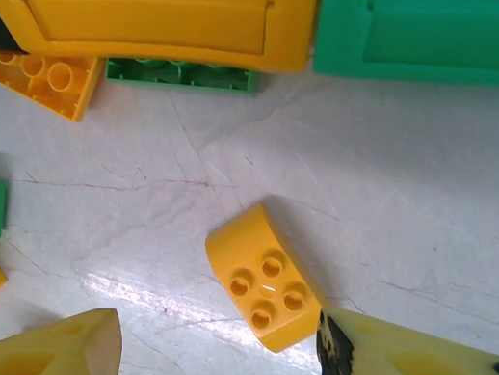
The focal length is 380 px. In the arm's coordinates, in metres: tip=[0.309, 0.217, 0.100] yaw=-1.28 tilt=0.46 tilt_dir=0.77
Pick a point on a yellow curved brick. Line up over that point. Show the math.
Yellow curved brick: at (263, 276)
Where the gripper would land: (253, 259)
Offset right in the image ~ 0.005 m
Offset up in the image ~ -0.006 m
Image right, in the arm's axes = (cos(yaw), sin(yaw)) = (cos(-1.28), sin(-1.28)) = (0.287, -0.958)
Image up, in the arm's axes = (-sin(yaw), cos(yaw)) = (0.958, 0.287)
Move = offset right * image right + offset up * image up = 0.005 * (0.287, -0.958) + (-0.006) * (0.958, 0.287) = (-0.004, -0.007) m
Goal = tip + move = (0.309, 0.217) + (-0.004, -0.007) = (0.305, 0.210) m
Length of the move = sqrt((-0.004)**2 + (-0.007)**2) = 0.008 m
Lined up before the move (within 0.02 m)? 0.008 < 0.02, so yes
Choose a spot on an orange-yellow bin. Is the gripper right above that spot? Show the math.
Orange-yellow bin: at (149, 20)
Where the gripper would land: (253, 259)
Offset right in the image ~ -0.034 m
Offset up in the image ~ 0.093 m
Image right, in the arm's axes = (cos(yaw), sin(yaw)) = (cos(-1.28), sin(-1.28)) = (0.287, -0.958)
Image up, in the arm's axes = (-sin(yaw), cos(yaw)) = (0.958, 0.287)
Move = offset right * image right + offset up * image up = -0.034 * (0.287, -0.958) + 0.093 * (0.958, 0.287) = (0.079, 0.059) m
Goal = tip + move = (0.309, 0.217) + (0.079, 0.059) = (0.388, 0.276) m
Length of the move = sqrt(0.079**2 + 0.059**2) = 0.099 m
Lined up (within 0.02 m)? 0.099 >= 0.02, so no
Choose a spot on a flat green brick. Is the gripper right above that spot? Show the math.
Flat green brick: at (183, 75)
Where the gripper would land: (253, 259)
Offset right in the image ~ -0.029 m
Offset up in the image ~ 0.078 m
Image right, in the arm's axes = (cos(yaw), sin(yaw)) = (cos(-1.28), sin(-1.28)) = (0.287, -0.958)
Image up, in the arm's axes = (-sin(yaw), cos(yaw)) = (0.958, 0.287)
Move = offset right * image right + offset up * image up = -0.029 * (0.287, -0.958) + 0.078 * (0.958, 0.287) = (0.066, 0.050) m
Goal = tip + move = (0.309, 0.217) + (0.066, 0.050) = (0.375, 0.267) m
Length of the move = sqrt(0.066**2 + 0.050**2) = 0.083 m
Lined up (within 0.02 m)? 0.083 >= 0.02, so no
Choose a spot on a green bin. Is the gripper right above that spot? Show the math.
Green bin: at (419, 40)
Where the gripper would land: (253, 259)
Offset right in the image ~ 0.056 m
Offset up in the image ~ 0.078 m
Image right, in the arm's axes = (cos(yaw), sin(yaw)) = (cos(-1.28), sin(-1.28)) = (0.287, -0.958)
Image up, in the arm's axes = (-sin(yaw), cos(yaw)) = (0.958, 0.287)
Move = offset right * image right + offset up * image up = 0.056 * (0.287, -0.958) + 0.078 * (0.958, 0.287) = (0.091, -0.031) m
Goal = tip + move = (0.309, 0.217) + (0.091, -0.031) = (0.400, 0.186) m
Length of the move = sqrt(0.091**2 + (-0.031)**2) = 0.096 m
Lined up (within 0.02 m)? 0.096 >= 0.02, so no
